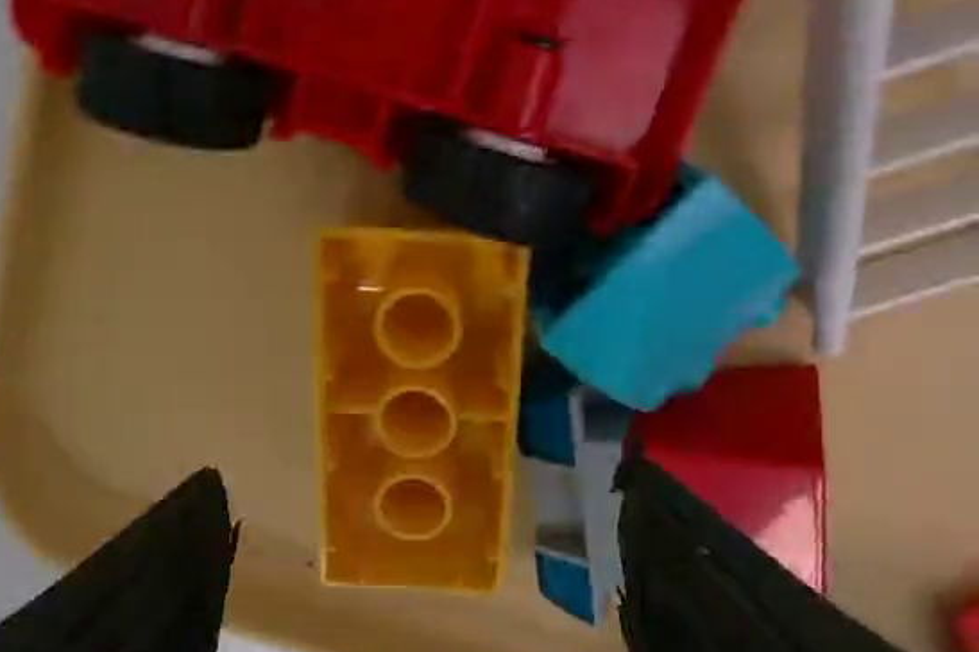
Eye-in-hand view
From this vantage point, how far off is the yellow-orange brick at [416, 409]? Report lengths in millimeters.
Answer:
117
